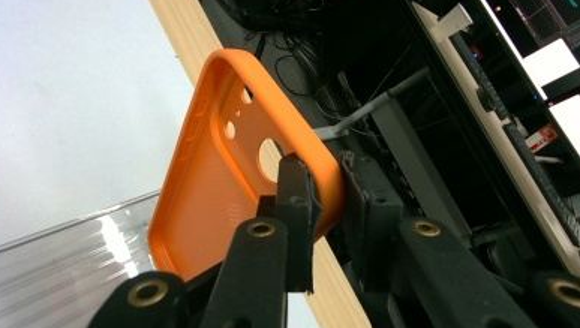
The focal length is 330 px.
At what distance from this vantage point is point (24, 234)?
0.20 metres

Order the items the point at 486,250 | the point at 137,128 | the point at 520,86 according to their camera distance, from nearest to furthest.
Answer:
the point at 137,128, the point at 520,86, the point at 486,250

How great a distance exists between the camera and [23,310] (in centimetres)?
18.7

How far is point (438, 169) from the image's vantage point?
160.4 centimetres

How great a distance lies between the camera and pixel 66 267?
209 millimetres

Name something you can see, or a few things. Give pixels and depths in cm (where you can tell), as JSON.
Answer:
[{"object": "clear tray", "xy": [48, 265]}, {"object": "orange phone case", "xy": [221, 175], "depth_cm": 15.4}]

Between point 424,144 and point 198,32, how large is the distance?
1.43 meters

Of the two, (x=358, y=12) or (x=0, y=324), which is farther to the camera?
(x=358, y=12)

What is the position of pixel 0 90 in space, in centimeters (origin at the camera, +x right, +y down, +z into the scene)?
(-20.0, -5.1, 22.9)

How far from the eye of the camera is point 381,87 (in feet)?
5.55

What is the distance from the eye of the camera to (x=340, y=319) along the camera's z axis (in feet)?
1.24

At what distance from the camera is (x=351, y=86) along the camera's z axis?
1.89 metres

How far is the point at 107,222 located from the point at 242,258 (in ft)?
0.49

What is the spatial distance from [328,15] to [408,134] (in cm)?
84.0

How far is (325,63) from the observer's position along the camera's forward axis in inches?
69.98

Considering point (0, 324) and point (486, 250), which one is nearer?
point (0, 324)

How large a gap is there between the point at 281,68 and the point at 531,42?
1.07 meters

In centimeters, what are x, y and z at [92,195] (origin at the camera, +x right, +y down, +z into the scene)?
(-14.3, 2.3, 23.8)
